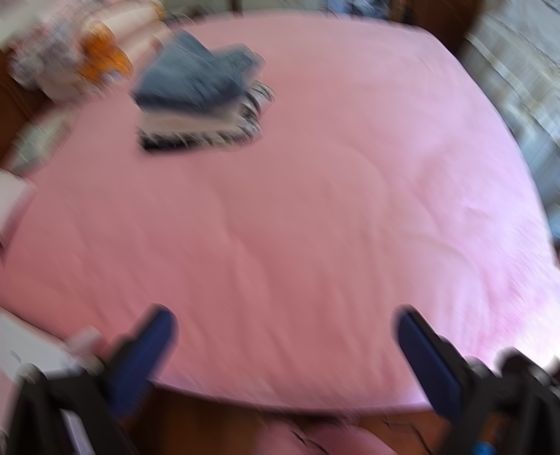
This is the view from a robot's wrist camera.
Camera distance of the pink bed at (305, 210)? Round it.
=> I'd estimate 51 cm.
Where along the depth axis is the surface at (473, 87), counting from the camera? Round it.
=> Its depth is about 75 cm.
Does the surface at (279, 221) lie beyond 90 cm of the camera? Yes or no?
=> No.
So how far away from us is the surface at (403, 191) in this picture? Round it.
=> 52 cm, roughly.
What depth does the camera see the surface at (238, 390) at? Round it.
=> 38 cm, roughly.
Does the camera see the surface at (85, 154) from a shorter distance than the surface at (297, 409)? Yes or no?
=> No.
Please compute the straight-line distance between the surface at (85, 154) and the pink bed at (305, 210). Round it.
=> Somewhere around 72 cm.
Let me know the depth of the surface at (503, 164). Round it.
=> The camera is 56 cm from the surface at (503, 164).
